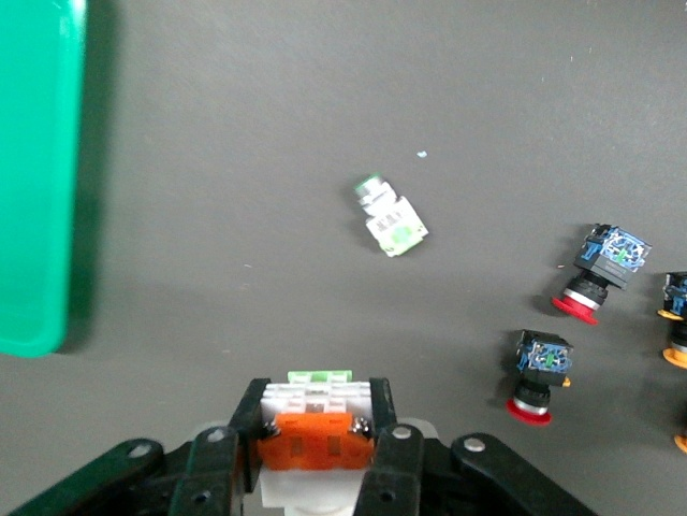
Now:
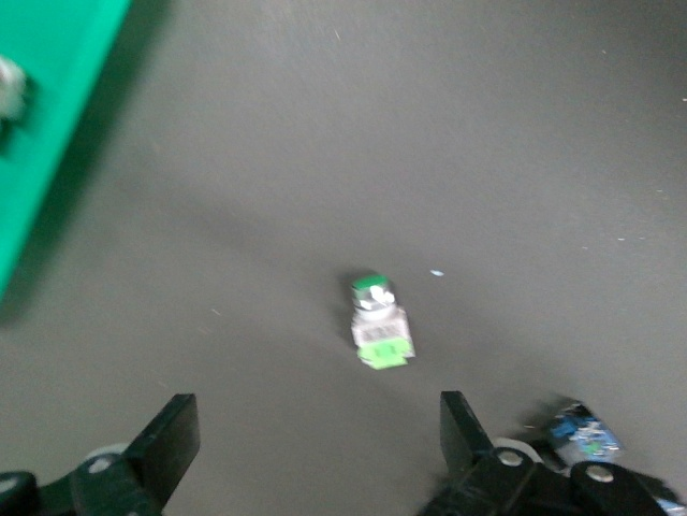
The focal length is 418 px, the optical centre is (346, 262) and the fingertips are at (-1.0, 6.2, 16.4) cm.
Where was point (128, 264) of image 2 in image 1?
[159, 254]
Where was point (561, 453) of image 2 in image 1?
[596, 269]
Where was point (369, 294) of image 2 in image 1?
[367, 189]
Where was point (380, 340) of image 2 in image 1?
[393, 225]
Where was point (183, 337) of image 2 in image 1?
[227, 300]
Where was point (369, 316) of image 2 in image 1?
[376, 209]
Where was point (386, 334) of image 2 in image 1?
[396, 218]
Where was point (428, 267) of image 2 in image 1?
[413, 152]
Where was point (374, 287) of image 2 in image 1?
[369, 181]
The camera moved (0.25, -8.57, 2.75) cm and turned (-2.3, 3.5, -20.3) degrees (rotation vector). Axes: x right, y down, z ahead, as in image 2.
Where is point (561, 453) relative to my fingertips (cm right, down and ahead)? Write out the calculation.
Match in image 1: (596, 269)
Lens distortion: small
Without the rotation = (596, 269) rotated by (2.3, -3.5, 20.3) degrees = (548, 331)
Shift in y = 331 − 453 = -122 px
Pixels from centre = 331 − 262 = 69 px
Depth = (focal length × move down − pixels from centre × move ahead) ÷ shift = (418 × (-8.57) − 69 × 2.75) ÷ (-122) = (-3582.26 − 189.75) ÷ (-122) = -3772.01 ÷ (-122) = 30.9 cm
Right of the camera ≈ 16.1 cm
Down from the camera ≈ 14.3 cm
From the fingertips = (right, down, depth) − fingertips = (16.1, 14.3, 30.9) − (-1.0, 6.2, 16.4) = (17.1, 8.1, 14.5) cm
Is that point where the fingertips would close? no
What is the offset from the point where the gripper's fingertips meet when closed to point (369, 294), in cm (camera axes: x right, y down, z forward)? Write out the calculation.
Match in image 1: (367, 189)
Lens distortion: small
Without the rotation = (367, 189) rotated by (2.3, -3.5, 20.3) degrees = (369, 180)
Shift in y = 180 − 294 = -114 px
Pixels from centre = 180 − 262 = -82 px
Depth = (focal length × move down − pixels from centre × move ahead) ÷ shift = (418 × (-8.57) − (-82) × 2.75) ÷ (-114) = (-3582.26 − (-225.5)) ÷ (-114) = -3356.76 ÷ (-114) = 29.4 cm
Right of the camera = (x − centre x) × depth ÷ focal length = (369 − 346) × 29.4 ÷ 418 = 1.6 cm
Down from the camera = (y − centre y) × depth ÷ focal length = (294 − 262) × 29.4 ÷ 418 = 2.3 cm
From the fingertips = (right, down, depth) − fingertips = (1.6, 2.3, 29.4) − (-1.0, 6.2, 16.4) = (2.6, -3.9, 13.0) cm
Is that point where the fingertips would close? no
